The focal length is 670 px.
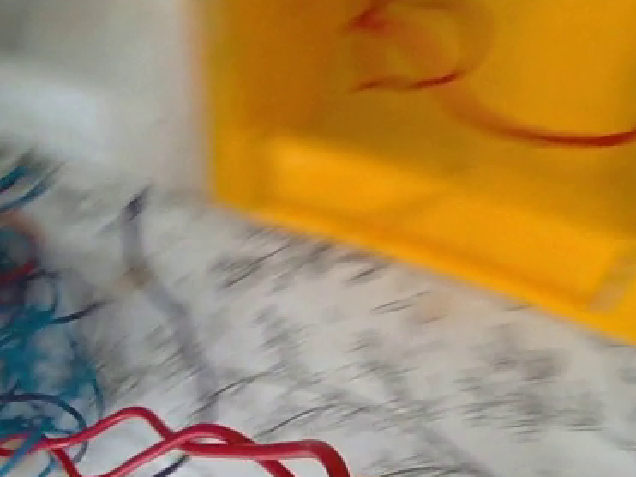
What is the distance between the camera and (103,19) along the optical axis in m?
0.24

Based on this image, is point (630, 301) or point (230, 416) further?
point (230, 416)

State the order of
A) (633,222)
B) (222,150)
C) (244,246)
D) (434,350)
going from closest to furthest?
(633,222) → (222,150) → (434,350) → (244,246)

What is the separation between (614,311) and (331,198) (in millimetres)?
72

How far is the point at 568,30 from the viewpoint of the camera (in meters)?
0.20

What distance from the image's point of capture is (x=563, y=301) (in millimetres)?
157

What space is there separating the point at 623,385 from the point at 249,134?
120 millimetres

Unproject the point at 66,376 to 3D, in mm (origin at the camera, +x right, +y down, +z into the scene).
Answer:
(-84, 46, 222)

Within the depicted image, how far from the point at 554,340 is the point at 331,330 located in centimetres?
6.5

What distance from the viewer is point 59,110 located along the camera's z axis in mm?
194

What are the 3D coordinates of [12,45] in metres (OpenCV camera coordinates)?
(-0.112, -0.071, 0.249)

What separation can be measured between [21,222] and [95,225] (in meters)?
0.03

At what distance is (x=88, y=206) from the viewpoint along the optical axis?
23.3cm

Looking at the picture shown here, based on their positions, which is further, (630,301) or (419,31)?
(419,31)

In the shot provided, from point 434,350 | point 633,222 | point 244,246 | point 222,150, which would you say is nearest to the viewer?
point 633,222

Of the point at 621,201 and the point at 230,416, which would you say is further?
the point at 230,416

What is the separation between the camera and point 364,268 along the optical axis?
20.4 cm

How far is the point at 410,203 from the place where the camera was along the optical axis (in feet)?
0.53

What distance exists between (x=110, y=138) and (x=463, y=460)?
0.14 meters

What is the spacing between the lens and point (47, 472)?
0.714ft

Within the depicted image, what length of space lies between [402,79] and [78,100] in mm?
95

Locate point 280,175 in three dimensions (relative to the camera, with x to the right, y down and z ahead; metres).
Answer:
(-0.009, -0.016, 0.171)

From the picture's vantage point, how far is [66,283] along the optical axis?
22.9cm
